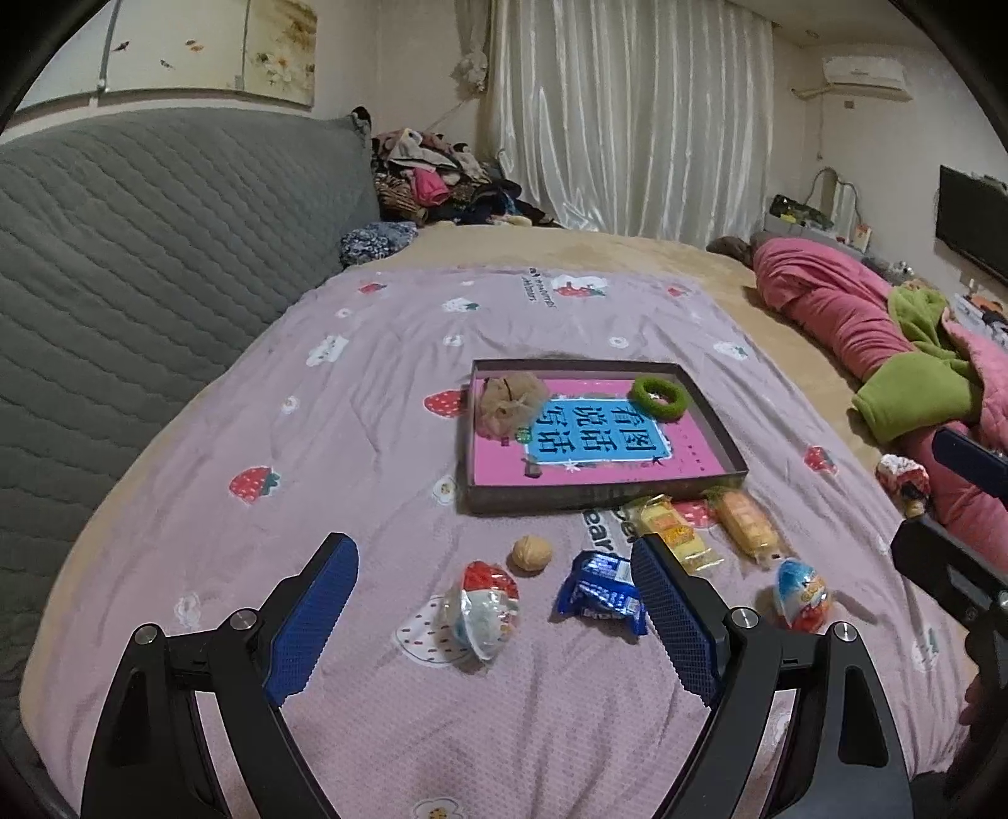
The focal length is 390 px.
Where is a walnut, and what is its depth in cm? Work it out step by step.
Pixel: (532, 554)
Edge pixels: (524, 573), (539, 536)
Apparent span = √((539 - 524)² + (573 - 536)²) = 40 px
Real span ≈ 3.2 cm
Depth = focal length · real span / apparent span = 390 · 3.2 / 40 = 31.2 cm
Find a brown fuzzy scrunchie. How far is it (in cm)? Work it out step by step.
Pixel: (509, 402)
Edge pixels: (488, 438), (527, 371)
Apparent span = √((527 - 488)² + (438 - 371)²) = 78 px
Real span ≈ 9.2 cm
Depth = focal length · real span / apparent span = 390 · 9.2 / 78 = 46.0 cm
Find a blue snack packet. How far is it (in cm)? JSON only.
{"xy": [603, 591], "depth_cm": 26.8}
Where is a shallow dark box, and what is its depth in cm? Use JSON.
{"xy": [724, 442], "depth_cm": 41.1}
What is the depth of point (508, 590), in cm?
25.5
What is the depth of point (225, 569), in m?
0.27
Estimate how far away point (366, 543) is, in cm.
32.2
